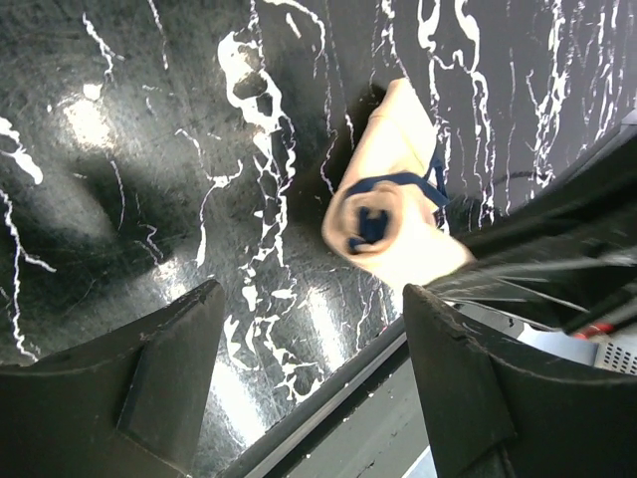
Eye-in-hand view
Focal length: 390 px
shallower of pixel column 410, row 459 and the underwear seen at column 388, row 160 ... the underwear seen at column 388, row 160
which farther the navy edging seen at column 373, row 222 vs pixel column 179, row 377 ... the navy edging seen at column 373, row 222
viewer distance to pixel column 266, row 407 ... 22.3cm
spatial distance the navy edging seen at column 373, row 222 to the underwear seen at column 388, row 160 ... 5.0cm
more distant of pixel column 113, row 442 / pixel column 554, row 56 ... pixel column 554, row 56
